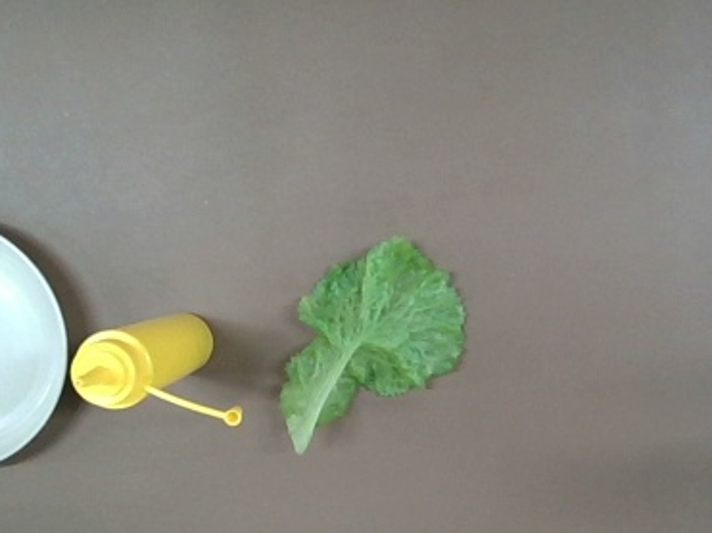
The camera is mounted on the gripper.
Give me the depth of point [450, 142]. Answer in cm. Number only.
56.5
Give me the depth of point [444, 69]. Answer in cm. Number only.
56.3
Give me the depth of point [154, 453]. Answer in cm. Number only.
59.4
Give me the depth of point [565, 173]. Answer in cm. Number only.
55.8
Give me the depth of point [102, 532]. Answer in cm. Number only.
60.0
Give me the depth of point [624, 56]. Answer in cm. Number only.
55.0
